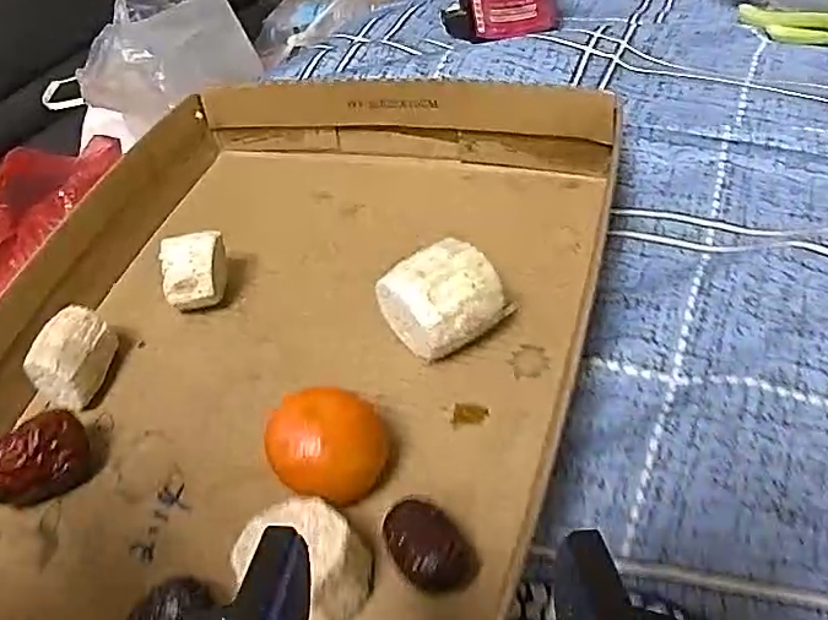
(1) If the pale block near (71, 354) and the dark date near (429, 544) were packed into a tray keeping their left-to-right order from the photo, which end would the pale block near (71, 354) go in, right or left?
Solution: Left
(2) Which direction, left or right as seen by the camera, moves the red date near (31, 458) horizontally farther from the orange near (325, 444)?
Solution: Left
(3) After turning the printed photo 360 degrees, which side of the red date near (31, 458) is the orange near (325, 444) on, left or right?
Solution: Right
(4) Copying the photo's arrangement of the dark date near (429, 544) and the pale block near (71, 354) onto a shelf, which side would the pale block near (71, 354) occupy, left or right?
Solution: Left
